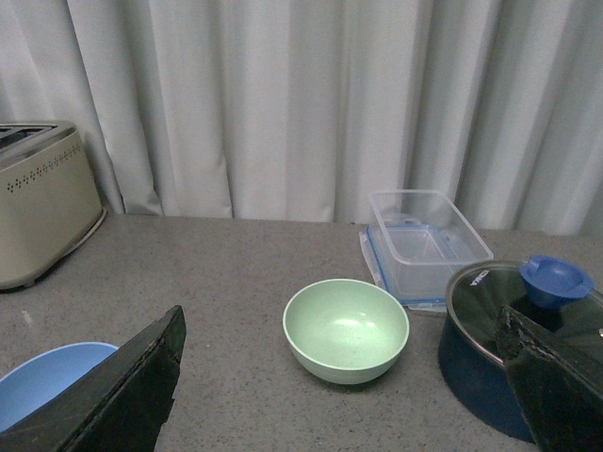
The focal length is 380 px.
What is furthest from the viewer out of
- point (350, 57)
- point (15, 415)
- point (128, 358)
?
point (350, 57)

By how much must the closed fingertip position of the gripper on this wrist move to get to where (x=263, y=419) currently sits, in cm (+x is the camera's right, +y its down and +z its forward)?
(-4.6, 16.1, 26.3)

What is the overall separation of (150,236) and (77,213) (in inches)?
4.79

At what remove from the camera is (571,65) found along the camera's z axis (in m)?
0.57

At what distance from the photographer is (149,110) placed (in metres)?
0.63

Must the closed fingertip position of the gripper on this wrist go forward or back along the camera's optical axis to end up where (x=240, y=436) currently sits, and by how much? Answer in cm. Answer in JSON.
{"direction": "forward", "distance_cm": 24.9}

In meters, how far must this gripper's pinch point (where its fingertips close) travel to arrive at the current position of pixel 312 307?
0.36

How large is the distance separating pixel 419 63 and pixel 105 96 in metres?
0.49

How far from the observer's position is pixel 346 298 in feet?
1.51

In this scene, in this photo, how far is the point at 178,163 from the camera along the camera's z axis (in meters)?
0.65

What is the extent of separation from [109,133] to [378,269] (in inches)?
19.18

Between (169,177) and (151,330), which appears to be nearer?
(151,330)

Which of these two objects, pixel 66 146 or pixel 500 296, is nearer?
pixel 500 296

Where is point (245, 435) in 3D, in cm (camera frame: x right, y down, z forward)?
(-5.3, 19.2, 35.0)

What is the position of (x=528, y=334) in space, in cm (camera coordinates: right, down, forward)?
(5.3, 2.4, 8.7)

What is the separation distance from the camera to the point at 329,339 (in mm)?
442

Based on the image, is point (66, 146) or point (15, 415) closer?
point (15, 415)

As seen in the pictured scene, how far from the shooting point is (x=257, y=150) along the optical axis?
640 millimetres

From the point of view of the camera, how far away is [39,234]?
540 mm

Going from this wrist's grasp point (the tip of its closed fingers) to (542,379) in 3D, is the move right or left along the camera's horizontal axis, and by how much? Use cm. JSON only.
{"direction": "right", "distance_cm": 4.5}

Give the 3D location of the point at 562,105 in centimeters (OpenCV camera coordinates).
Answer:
(42.0, -20.1, 59.9)

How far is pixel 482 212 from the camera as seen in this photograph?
2.240 ft

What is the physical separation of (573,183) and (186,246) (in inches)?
26.07

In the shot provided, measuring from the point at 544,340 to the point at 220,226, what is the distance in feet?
2.13

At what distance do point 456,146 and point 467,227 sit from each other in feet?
0.52

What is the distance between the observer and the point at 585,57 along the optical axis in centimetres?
55.6

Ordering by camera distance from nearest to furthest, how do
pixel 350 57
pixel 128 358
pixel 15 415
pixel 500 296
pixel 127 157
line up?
pixel 128 358 < pixel 15 415 < pixel 500 296 < pixel 350 57 < pixel 127 157
